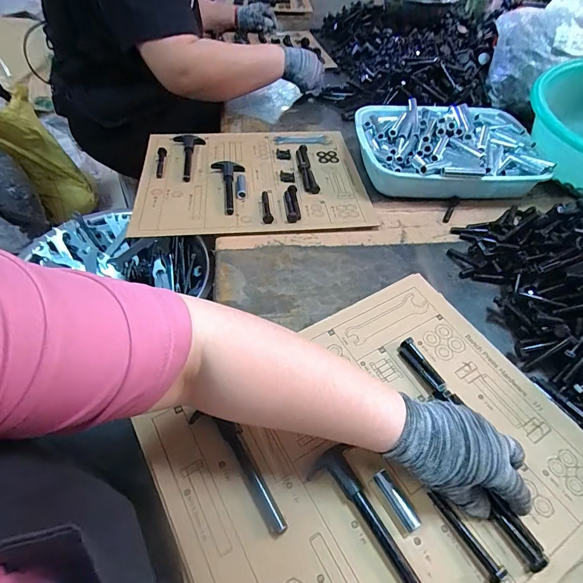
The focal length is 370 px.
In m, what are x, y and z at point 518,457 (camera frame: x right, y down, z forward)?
(0.190, 0.140, 0.312)

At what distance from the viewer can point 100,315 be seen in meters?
0.203

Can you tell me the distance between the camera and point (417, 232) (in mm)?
589

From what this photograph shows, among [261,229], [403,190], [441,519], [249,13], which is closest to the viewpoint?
[441,519]

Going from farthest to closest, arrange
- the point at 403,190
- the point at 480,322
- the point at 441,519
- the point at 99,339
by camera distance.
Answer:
the point at 403,190 → the point at 480,322 → the point at 441,519 → the point at 99,339

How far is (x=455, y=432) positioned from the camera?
29.8cm

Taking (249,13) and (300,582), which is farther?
(249,13)

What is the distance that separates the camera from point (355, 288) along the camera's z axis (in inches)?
19.93

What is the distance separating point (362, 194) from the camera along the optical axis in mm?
644

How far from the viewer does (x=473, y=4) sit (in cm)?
139.6

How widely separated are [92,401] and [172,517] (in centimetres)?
17.3

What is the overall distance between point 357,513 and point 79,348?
0.266 m

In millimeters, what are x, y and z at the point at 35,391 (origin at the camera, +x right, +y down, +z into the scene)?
(-120, 47, 175)

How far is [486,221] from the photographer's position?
0.605 meters

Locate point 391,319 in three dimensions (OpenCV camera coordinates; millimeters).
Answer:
(122, 34, 453)

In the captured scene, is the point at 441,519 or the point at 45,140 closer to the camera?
the point at 441,519

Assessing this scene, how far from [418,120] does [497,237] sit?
0.276 metres

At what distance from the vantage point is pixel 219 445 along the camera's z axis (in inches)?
13.64

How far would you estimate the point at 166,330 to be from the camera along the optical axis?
23.0 centimetres

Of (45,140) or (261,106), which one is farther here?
(45,140)

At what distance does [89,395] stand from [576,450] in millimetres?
437

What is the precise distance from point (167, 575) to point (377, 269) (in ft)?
1.372

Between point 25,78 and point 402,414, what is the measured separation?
2566mm
